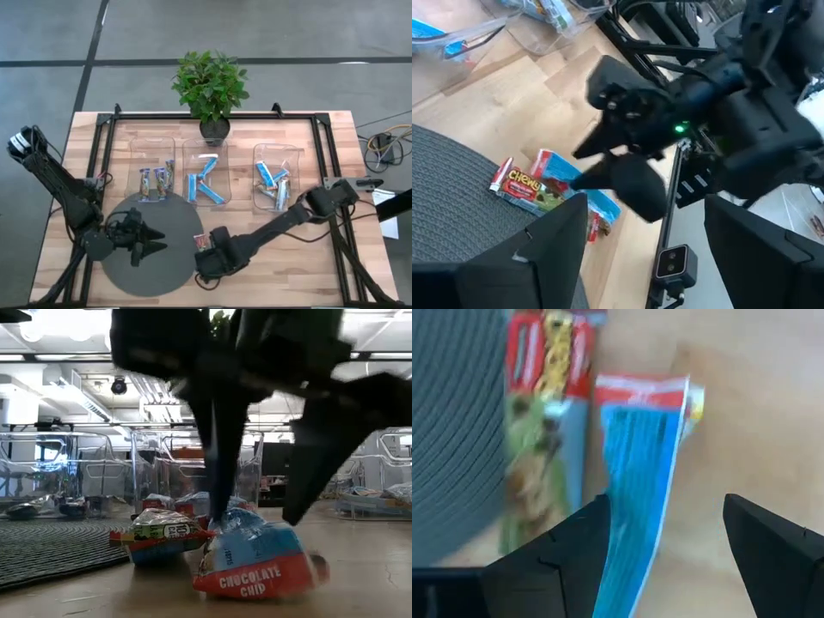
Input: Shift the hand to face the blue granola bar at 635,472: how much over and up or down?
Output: 1.5 centimeters to the left and 1.4 centimeters up
